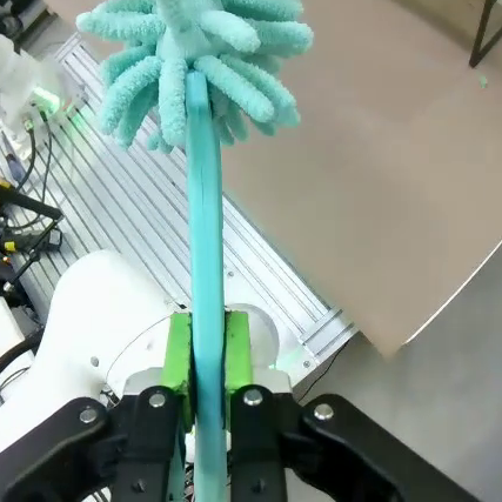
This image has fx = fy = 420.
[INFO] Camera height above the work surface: 60.2cm
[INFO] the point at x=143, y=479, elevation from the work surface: 52.8cm
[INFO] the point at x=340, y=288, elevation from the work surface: 0.0cm
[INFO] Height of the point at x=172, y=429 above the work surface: 51.4cm
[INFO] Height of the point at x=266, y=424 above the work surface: 50.6cm
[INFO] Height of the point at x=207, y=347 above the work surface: 48.7cm
